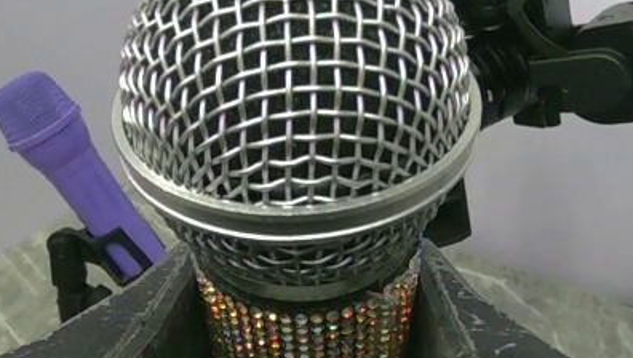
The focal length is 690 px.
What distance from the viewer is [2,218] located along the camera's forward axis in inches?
30.19

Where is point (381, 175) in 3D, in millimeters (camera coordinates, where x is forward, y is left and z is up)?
(84, -8, 1)

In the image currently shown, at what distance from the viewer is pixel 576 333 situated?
26.61 inches

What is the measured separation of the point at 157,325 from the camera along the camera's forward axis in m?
0.095

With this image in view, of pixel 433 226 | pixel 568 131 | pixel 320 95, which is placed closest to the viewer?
pixel 320 95

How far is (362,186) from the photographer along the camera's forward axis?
0.084 metres

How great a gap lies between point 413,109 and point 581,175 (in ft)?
2.303

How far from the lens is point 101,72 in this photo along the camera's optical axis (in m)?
0.835

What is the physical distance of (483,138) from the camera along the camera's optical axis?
2.537 feet

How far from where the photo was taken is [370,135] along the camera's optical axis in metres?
0.082

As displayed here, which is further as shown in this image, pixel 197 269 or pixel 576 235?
pixel 576 235

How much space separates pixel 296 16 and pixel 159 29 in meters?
0.018

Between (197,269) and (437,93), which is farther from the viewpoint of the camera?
(197,269)

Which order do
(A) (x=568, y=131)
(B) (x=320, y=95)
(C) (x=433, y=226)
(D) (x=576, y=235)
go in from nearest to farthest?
(B) (x=320, y=95) → (C) (x=433, y=226) → (A) (x=568, y=131) → (D) (x=576, y=235)

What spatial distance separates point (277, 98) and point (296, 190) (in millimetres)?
11

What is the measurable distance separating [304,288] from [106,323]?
1.07 inches

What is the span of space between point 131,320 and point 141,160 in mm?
23

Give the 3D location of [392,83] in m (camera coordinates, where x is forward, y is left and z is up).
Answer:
(0.083, -0.009, 0.012)

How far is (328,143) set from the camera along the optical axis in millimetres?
81

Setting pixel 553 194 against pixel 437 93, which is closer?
pixel 437 93

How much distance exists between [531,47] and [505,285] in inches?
15.97

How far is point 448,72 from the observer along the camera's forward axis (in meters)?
0.089

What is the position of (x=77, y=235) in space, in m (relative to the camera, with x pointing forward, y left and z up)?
(0.469, 0.159, -0.038)
